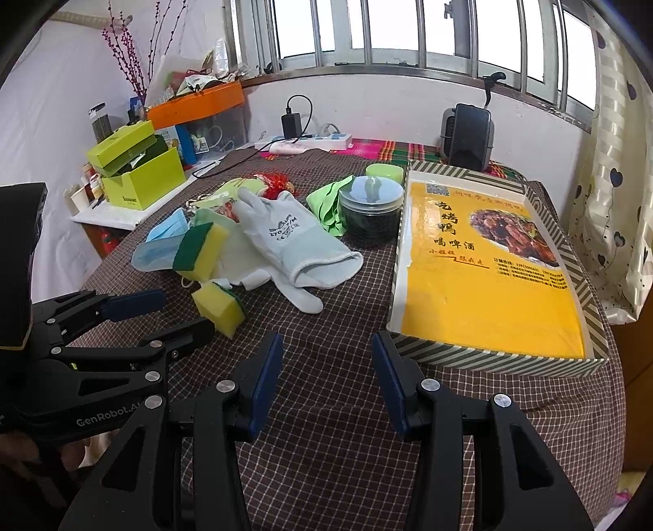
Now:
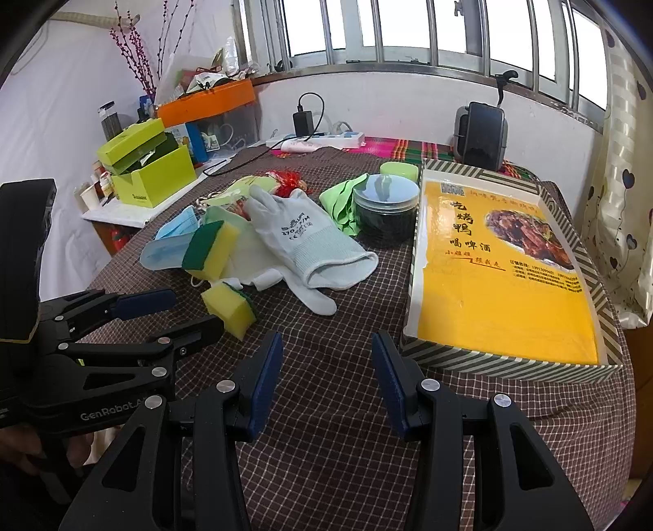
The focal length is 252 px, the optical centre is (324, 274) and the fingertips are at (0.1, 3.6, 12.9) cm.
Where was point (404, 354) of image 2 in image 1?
[398, 352]
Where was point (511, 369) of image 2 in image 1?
[495, 362]
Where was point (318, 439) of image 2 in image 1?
[307, 432]
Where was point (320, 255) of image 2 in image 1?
[307, 255]
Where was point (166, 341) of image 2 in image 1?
[158, 344]
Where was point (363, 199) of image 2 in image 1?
[348, 200]
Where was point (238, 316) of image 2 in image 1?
[228, 315]
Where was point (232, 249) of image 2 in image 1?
[221, 250]
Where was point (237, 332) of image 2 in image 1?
[227, 330]
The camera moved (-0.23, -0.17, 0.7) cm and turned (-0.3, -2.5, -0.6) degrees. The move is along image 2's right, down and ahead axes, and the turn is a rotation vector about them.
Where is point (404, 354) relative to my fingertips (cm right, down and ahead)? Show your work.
In image 1: (398, 352)
Lens distortion: small
With the camera's turn undone = (398, 352) rotated by (0.3, 2.5, 0.6) degrees = (409, 352)
Disparity in x = 409 - 404 = 5 px, too small to triangulate
Depth ~ 16.0 cm
Right of the camera ~ 5.4 cm
Down from the camera ~ 5.5 cm
From the fingertips = (right, down, depth) - fingertips = (5.4, 5.5, 16.0) - (0.1, 3.6, 12.9) = (5.3, 1.9, 3.1) cm
Between the fingers? no
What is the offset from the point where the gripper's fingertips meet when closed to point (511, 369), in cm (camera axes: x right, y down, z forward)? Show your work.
In image 1: (495, 362)
Lens distortion: too large to triangulate
Depth ~ 13.0 cm
Right of the camera ~ 13.0 cm
Down from the camera ~ 6.6 cm
From the fingertips = (right, down, depth) - fingertips = (13.0, 6.6, 13.0) - (0.1, 3.6, 12.9) = (12.9, 3.0, 0.1) cm
Between the fingers? no
